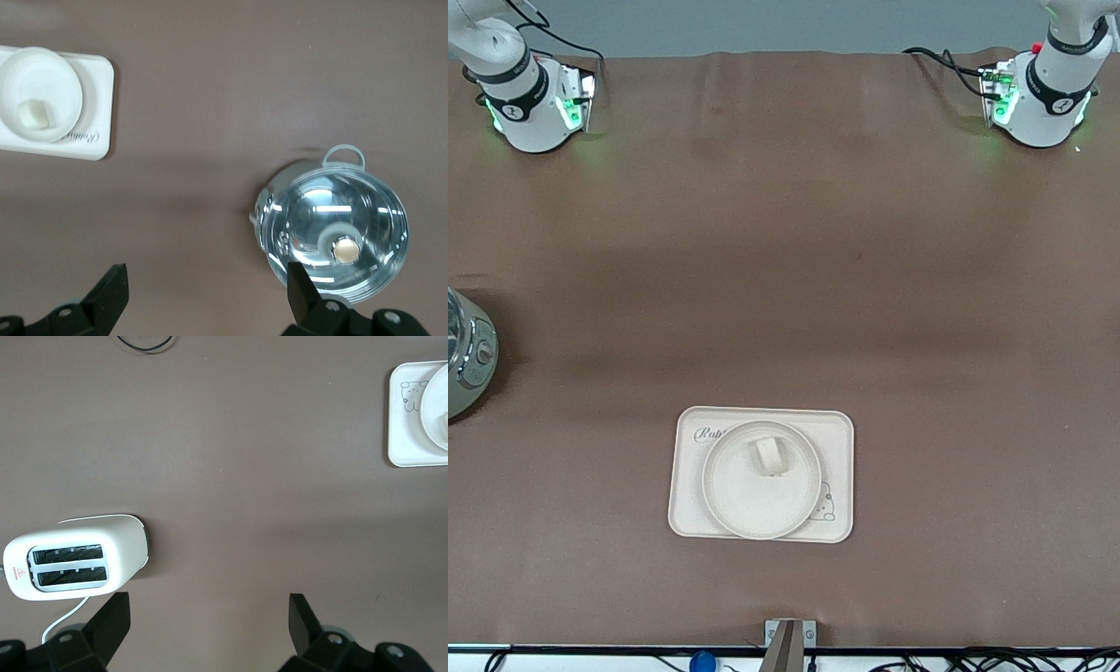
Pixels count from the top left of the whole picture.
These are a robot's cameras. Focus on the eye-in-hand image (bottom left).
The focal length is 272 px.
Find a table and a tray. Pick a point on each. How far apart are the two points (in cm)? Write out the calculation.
Table: at (207, 626), depth ≈ 66.8 cm
Tray: at (406, 441), depth ≈ 60.7 cm
Offset across the image ≈ 63.6 cm
Depth offset = 66.8 - 60.7 = 6.1 cm
Distance = sqrt(offset across the image^2 + depth offset^2) = sqrt(63.6^2 + 6.1^2) = 63.9 cm
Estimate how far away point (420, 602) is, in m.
0.654
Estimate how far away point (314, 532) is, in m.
0.638
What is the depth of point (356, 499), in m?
0.628
